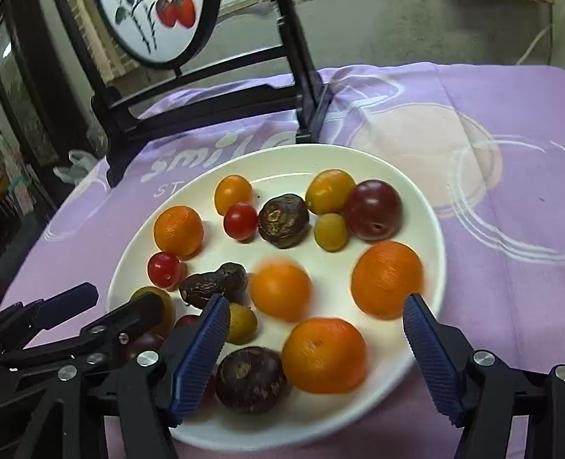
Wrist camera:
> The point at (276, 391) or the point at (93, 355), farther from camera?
The point at (276, 391)
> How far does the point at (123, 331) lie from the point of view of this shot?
12 centimeters
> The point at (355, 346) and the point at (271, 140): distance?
28 centimeters
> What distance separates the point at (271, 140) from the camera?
36 centimeters
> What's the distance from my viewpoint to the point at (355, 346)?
14 centimeters
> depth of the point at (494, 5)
53 centimeters
